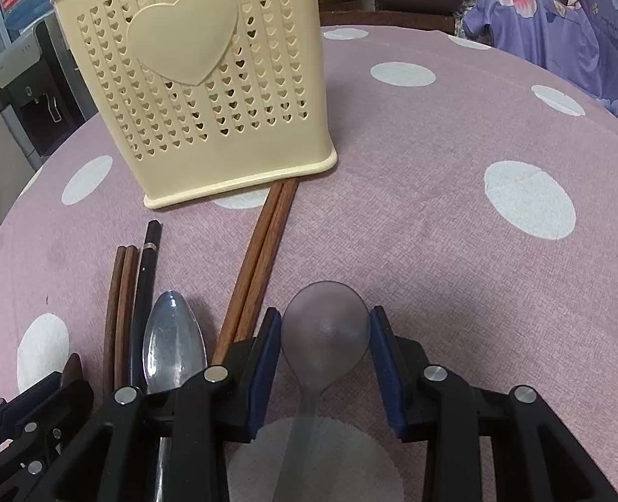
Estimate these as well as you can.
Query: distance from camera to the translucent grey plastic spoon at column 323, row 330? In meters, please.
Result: About 0.117 m.
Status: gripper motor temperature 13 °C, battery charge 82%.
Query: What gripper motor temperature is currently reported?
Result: 13 °C
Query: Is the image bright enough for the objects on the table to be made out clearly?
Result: Yes, the lighting is sufficient for the objects on the table to be seen clearly.
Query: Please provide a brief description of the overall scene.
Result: A black gripper with blue inner pads is positioned over a table covered by a dusky pink cloth with white dots. Spoons and several thin sticks resembling chopsticks are in view near the gripper. A cream perforated plastic container with a heart motif stands behind them.
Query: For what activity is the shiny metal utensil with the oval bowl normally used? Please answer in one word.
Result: Eating
